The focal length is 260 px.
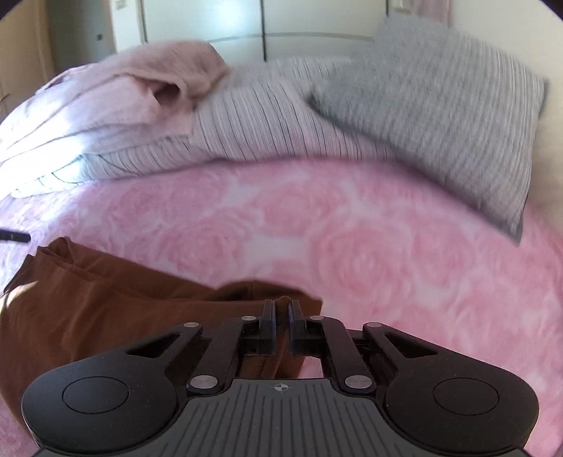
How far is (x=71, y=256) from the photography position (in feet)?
0.957

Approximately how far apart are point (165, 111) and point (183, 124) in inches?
1.73

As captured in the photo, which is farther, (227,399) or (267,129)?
(267,129)

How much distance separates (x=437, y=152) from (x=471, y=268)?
17.9 cm

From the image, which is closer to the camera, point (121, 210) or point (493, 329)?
point (493, 329)

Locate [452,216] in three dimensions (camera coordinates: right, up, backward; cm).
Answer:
(25.5, 3.9, -33.5)

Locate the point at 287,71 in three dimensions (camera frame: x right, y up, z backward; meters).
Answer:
(0.011, 0.510, -0.663)

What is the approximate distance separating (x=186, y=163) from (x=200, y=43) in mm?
379

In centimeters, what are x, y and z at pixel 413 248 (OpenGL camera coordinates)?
(16.2, -0.9, -29.7)

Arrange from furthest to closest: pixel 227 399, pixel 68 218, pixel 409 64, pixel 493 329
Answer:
pixel 68 218, pixel 409 64, pixel 493 329, pixel 227 399

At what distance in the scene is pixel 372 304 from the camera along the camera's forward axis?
246 mm

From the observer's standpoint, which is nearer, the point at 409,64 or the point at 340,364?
the point at 340,364

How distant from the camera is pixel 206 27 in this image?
1.297m

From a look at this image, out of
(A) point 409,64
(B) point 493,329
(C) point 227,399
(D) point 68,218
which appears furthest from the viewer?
(D) point 68,218

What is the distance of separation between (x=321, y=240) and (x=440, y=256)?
154 mm

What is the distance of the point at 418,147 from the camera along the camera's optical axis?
0.344 meters

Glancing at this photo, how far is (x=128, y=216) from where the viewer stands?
0.372m

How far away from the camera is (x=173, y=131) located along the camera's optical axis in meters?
0.401

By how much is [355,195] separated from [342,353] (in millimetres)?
333

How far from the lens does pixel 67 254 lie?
0.297 metres

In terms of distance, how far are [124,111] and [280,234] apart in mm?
350

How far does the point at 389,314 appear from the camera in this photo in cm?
23.7

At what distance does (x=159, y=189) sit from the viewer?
42.2 centimetres
